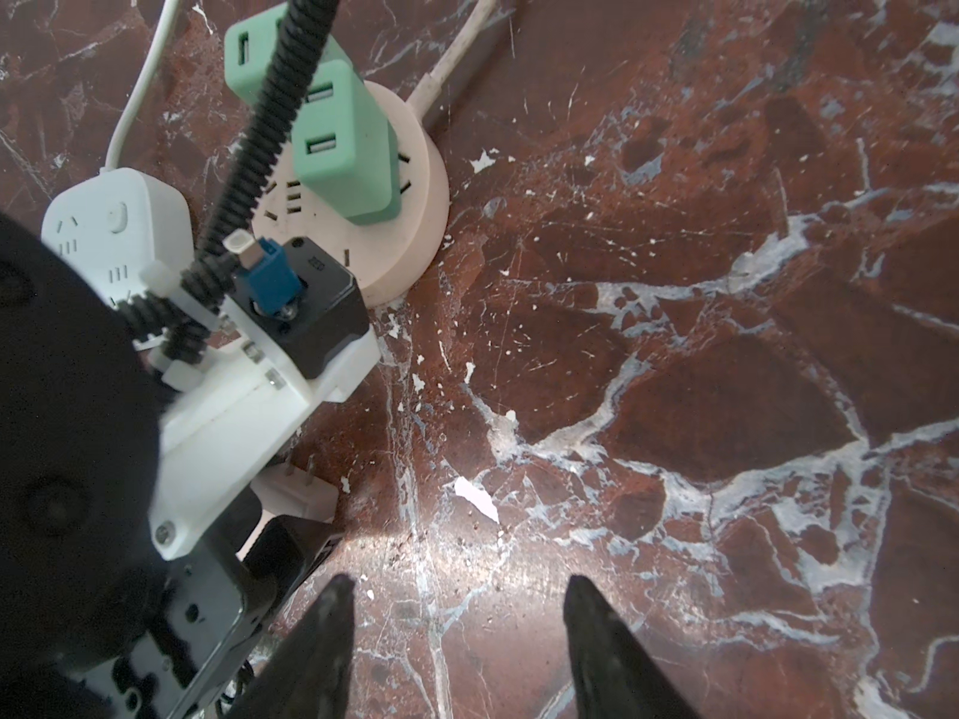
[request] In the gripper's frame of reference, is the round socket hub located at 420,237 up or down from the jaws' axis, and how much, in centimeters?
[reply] Go 5.1cm up.
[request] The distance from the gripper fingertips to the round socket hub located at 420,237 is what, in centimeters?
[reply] Estimated at 14.4cm.
